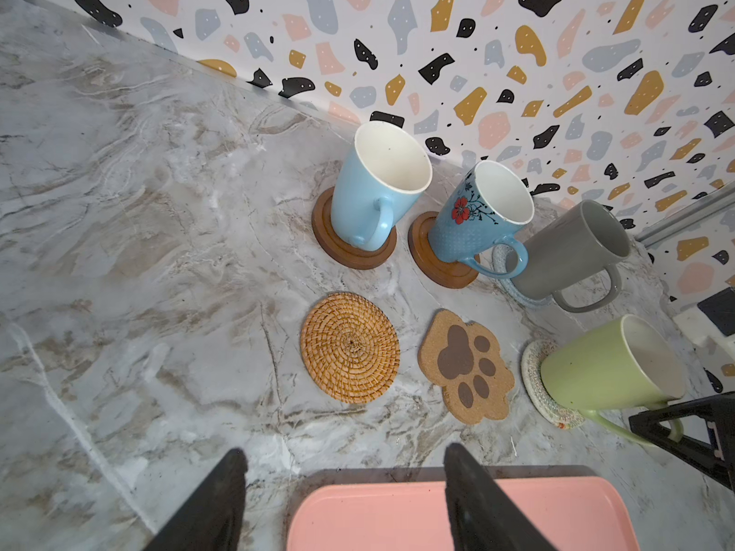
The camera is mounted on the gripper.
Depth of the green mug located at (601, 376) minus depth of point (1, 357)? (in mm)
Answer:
by 138 millimetres
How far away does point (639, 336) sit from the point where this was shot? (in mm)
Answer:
The depth is 348 millimetres.
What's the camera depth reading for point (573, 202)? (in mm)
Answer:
It's 681 millimetres away.
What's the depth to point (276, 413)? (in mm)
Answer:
255 millimetres, roughly.
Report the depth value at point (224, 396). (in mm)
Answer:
Approximately 243 millimetres.
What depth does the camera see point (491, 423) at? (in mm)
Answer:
It's 345 millimetres away.
